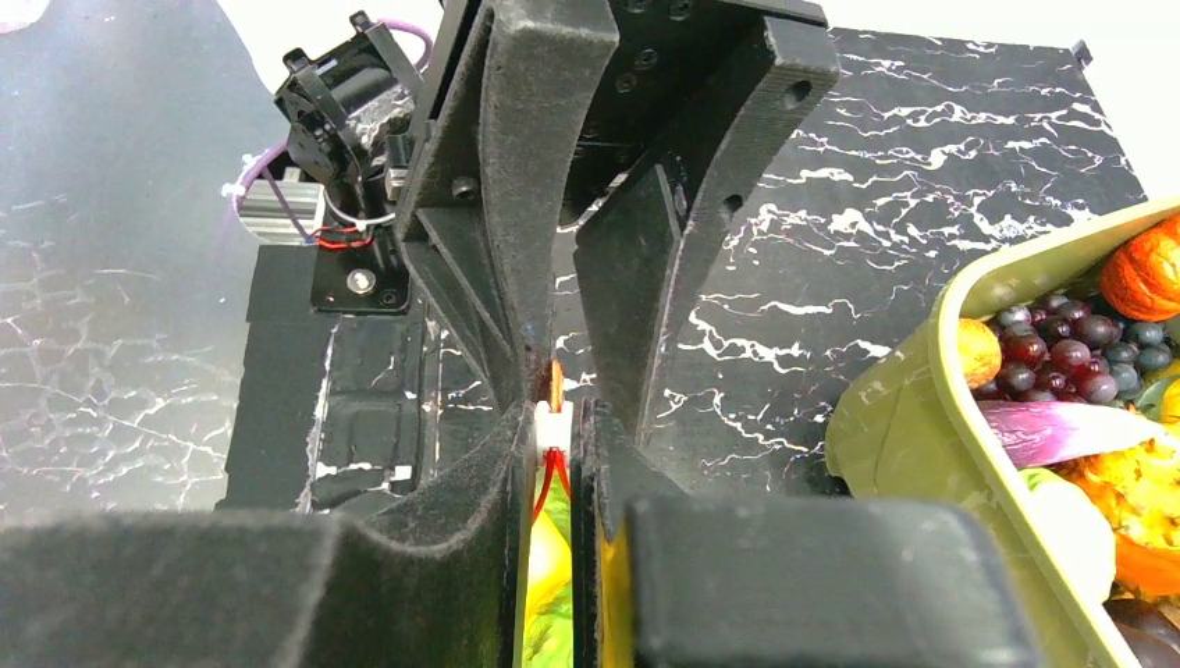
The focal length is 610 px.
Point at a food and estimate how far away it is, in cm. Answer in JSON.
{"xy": [1141, 270], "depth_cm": 38.0}
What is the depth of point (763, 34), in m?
0.13
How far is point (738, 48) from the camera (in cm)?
13.5
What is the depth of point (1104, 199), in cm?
60.3
